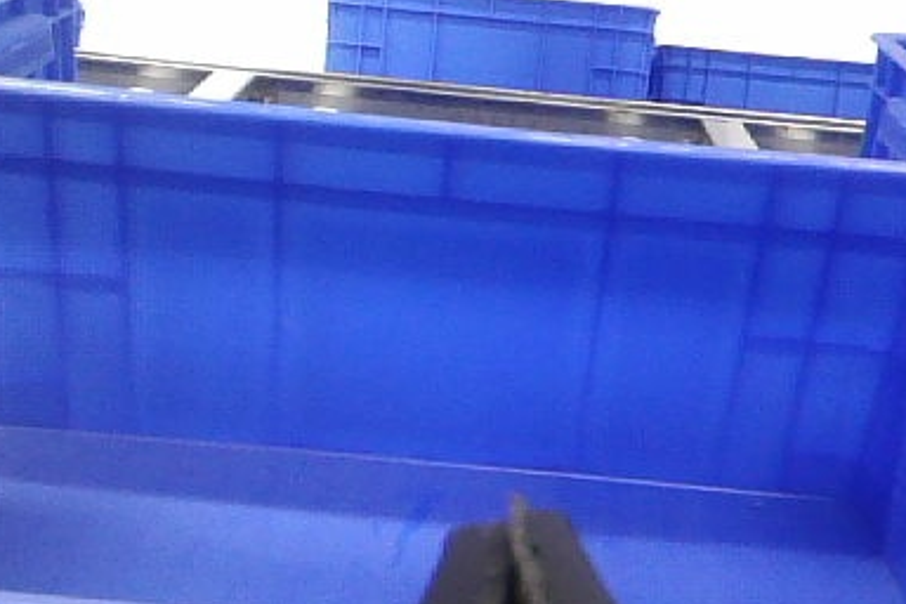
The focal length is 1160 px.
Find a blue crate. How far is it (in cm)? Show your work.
Location: (388, 31)
Opposite edges: (329, 24), (651, 55)
Size in the image = √((651 - 329)² + (55 - 24)²) = 323 px
Physical size ≈ 42.3 cm
Depth = focal length × physical size / size in the image = 1160 × 42.3 / 323 = 151.9 cm
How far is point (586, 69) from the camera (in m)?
1.528
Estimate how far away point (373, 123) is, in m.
0.473
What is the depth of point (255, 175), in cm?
47.9
